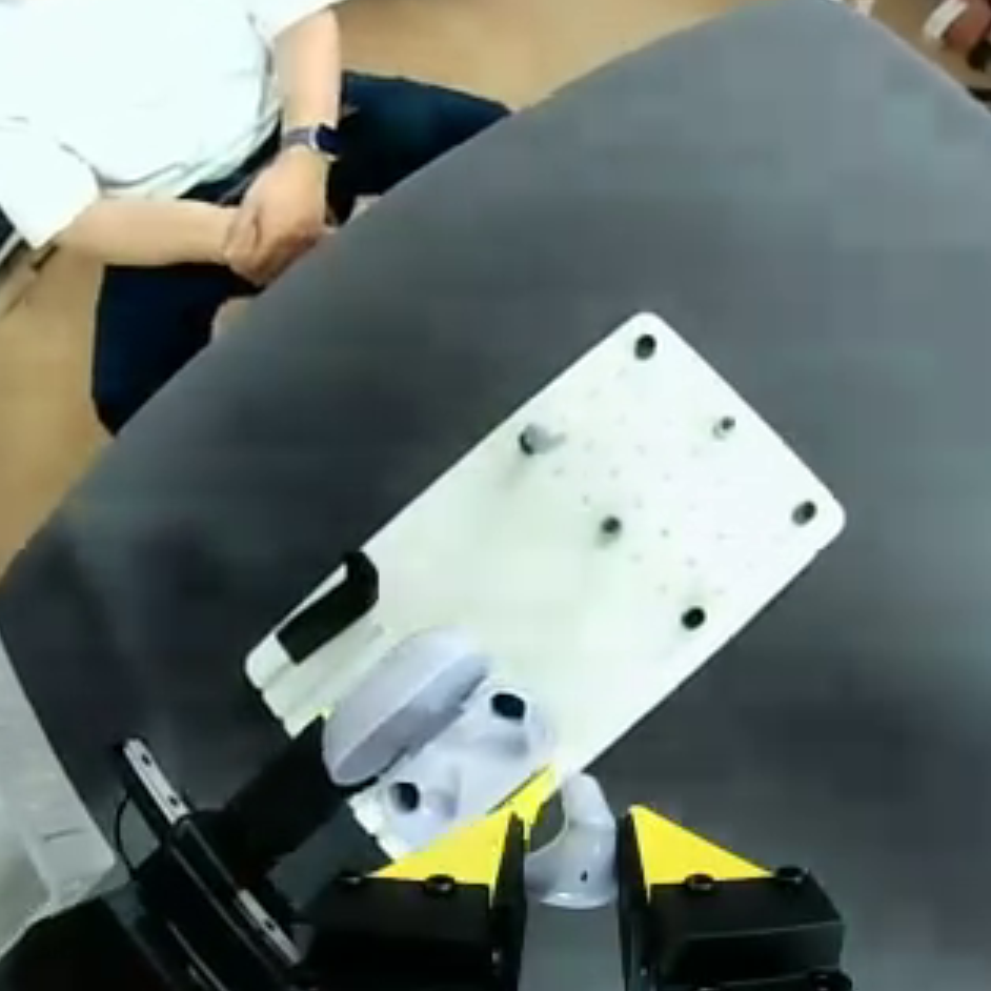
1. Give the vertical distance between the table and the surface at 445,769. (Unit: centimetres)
Its height is 18.5 centimetres.
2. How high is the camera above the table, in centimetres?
The camera is at 33.9 centimetres.
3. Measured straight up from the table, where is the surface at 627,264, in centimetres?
Its height is 0.0 centimetres.
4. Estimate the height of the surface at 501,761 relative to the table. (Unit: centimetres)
It's 18.5 centimetres up.
